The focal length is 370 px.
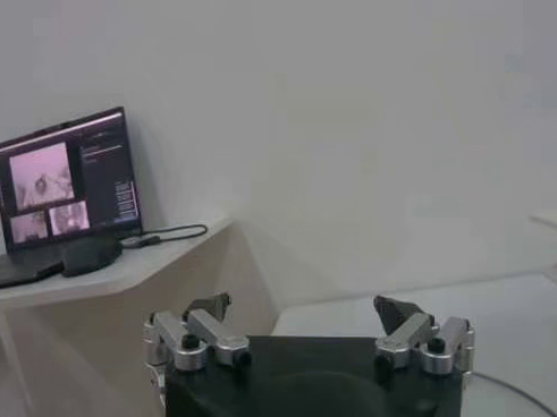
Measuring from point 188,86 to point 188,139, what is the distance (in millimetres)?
102

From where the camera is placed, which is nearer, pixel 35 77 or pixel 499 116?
pixel 499 116

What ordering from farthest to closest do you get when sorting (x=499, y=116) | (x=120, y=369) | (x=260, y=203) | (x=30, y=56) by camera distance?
(x=120, y=369), (x=30, y=56), (x=260, y=203), (x=499, y=116)

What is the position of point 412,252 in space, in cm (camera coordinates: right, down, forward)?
(24.4, 7.9, 67.1)

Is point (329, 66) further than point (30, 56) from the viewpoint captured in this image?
No

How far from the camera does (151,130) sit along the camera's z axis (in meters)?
0.767

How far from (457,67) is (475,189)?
206 mm

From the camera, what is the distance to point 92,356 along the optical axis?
899mm

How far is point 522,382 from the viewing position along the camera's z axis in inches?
15.58

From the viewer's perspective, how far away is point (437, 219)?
651 millimetres

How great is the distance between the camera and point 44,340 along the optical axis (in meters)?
0.928

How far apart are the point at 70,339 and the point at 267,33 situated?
2.715ft

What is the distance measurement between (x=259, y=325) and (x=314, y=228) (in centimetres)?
24.1

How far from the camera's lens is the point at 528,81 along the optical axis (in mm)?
581

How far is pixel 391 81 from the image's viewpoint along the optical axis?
634 millimetres

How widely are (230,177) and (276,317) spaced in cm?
29.9

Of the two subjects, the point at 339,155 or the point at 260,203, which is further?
the point at 260,203

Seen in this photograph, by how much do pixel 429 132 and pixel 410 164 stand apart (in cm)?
6.3

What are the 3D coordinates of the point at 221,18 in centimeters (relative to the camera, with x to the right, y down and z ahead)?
(-10.5, -35.2, 69.2)

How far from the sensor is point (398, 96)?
636 mm

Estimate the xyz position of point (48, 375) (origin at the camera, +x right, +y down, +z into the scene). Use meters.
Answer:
(-0.582, 0.422, 0.948)

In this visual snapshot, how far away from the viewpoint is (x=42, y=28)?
2.599 ft

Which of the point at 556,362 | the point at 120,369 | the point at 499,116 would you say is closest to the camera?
the point at 556,362
